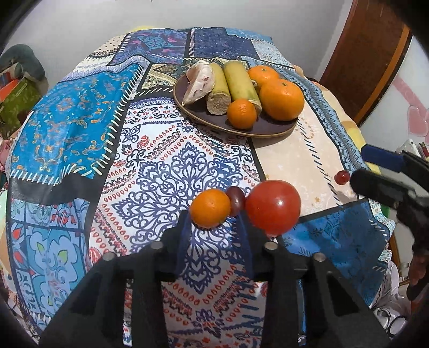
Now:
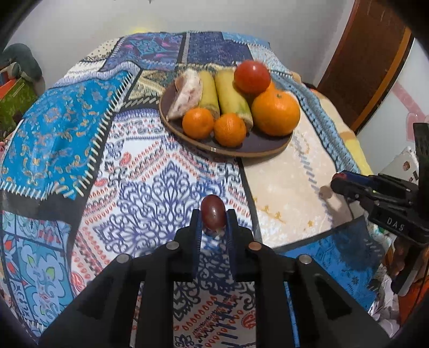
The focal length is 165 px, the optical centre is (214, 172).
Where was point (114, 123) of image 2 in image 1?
[129, 110]
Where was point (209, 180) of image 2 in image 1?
[224, 159]
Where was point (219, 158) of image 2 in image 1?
[232, 139]
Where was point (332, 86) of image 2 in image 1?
[334, 79]
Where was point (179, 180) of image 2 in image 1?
[197, 158]
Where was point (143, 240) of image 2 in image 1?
[164, 214]
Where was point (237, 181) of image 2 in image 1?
[250, 160]
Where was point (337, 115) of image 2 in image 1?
[338, 105]
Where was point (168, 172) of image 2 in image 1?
[186, 152]
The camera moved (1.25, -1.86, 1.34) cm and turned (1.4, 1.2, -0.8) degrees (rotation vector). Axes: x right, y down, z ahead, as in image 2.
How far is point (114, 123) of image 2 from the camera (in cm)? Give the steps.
Match in image 1: (129, 110)
Lens distortion: too large to triangulate
Depth by eye ≈ 18.7 cm
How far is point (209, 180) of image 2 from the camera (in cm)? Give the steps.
Match in image 1: (224, 159)
Lens distortion: small
With the camera's turn undone = (224, 159) rotated by (-1.4, -1.2, 0.8) degrees = (221, 163)
Parallax in y = 163 - 180 = -17 px
Pixels from centre = 163 - 172 = -9 px
Depth = (focal length * move down - pixels from centre * move ahead) / parallax = (165 * (-1.86) - (-9) * 1.34) / (-17) = (-306.9 - (-12.06)) / (-17) = -294.84 / (-17) = 17.3 cm
